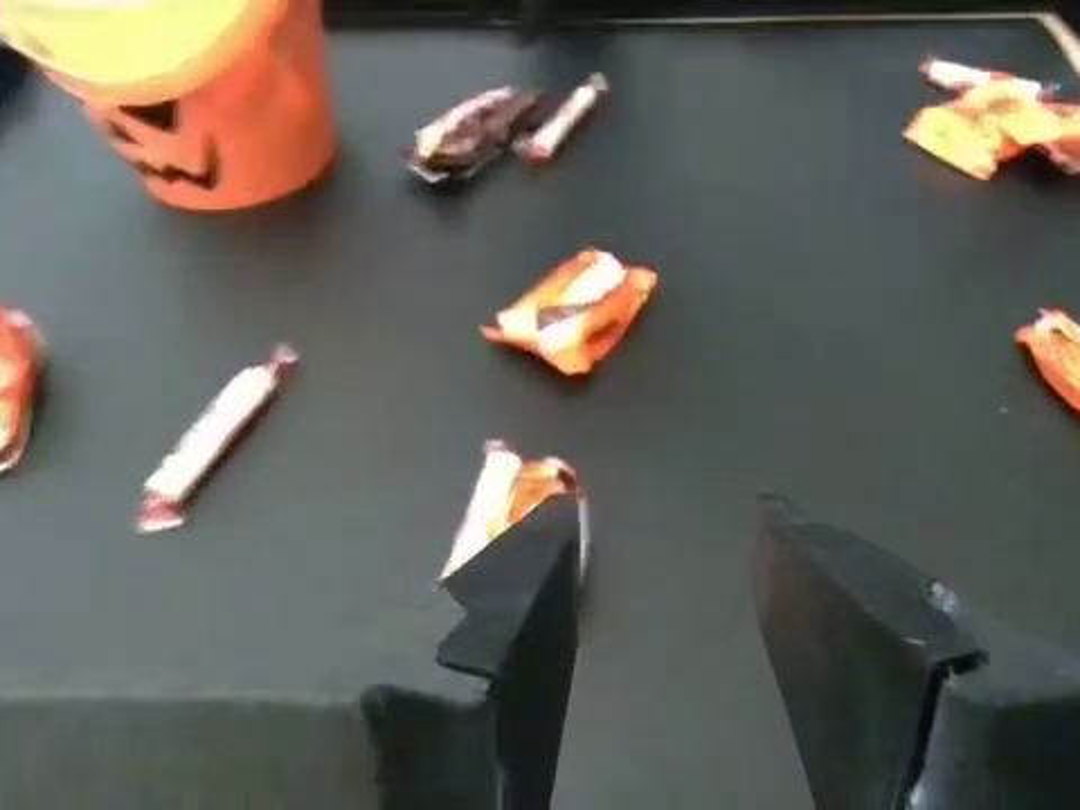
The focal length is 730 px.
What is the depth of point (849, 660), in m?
0.074
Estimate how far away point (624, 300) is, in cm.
33.2
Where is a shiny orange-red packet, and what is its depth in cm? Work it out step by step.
Position in the image: (572, 316)
Edge pixels: (545, 278), (610, 352)
Span in pixels = sqrt((610 - 545)^2 + (352 - 278)^2) = 98 px
Actual span ≈ 4.6 cm
Distance = focal length * actual span / span in pixels = 730 * 4.6 / 98 = 34.3 cm
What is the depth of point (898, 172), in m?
0.416
